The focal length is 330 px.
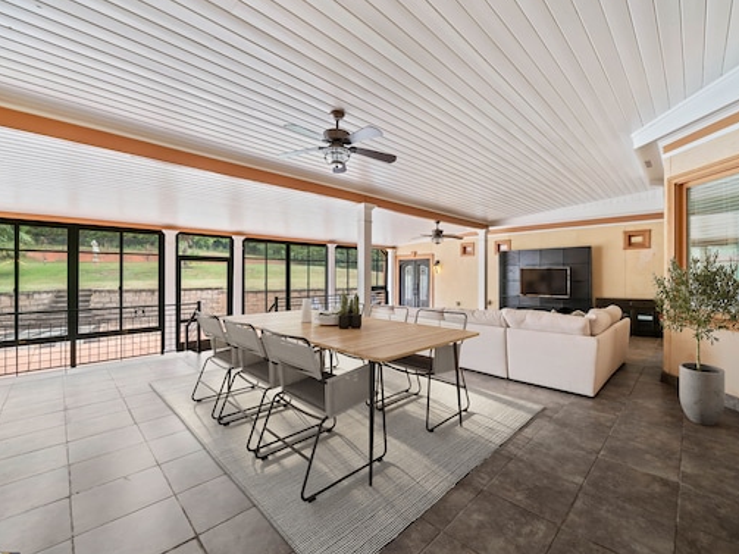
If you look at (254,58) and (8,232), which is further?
(8,232)

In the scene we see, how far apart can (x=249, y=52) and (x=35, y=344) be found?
7466 millimetres

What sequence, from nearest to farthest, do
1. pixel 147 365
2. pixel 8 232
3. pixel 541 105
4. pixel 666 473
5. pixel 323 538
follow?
pixel 323 538 → pixel 666 473 → pixel 541 105 → pixel 147 365 → pixel 8 232

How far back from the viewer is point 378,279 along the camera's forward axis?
1223 cm

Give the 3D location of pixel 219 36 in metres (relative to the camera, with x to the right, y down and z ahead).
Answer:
(-0.86, -1.41, 2.00)

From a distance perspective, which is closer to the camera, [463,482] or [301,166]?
[463,482]

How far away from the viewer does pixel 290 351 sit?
2215mm

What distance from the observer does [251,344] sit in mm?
2774

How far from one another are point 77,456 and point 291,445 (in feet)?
5.15

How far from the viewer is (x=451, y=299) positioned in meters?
10.2

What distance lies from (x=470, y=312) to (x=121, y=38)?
13.1 feet

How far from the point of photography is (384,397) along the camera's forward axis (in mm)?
3319

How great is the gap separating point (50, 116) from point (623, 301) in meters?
8.77

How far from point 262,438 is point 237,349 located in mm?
890

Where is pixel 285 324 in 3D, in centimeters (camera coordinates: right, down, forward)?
(-81, 46, 346)

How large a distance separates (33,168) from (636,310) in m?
9.53

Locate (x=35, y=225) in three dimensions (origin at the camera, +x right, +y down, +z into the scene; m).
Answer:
(-5.91, -0.95, 6.52)

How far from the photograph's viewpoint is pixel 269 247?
9380 millimetres

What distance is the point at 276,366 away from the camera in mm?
2539

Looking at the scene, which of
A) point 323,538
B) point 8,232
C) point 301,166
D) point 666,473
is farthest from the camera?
point 8,232

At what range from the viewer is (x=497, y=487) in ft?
6.53

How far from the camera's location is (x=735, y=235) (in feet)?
9.27
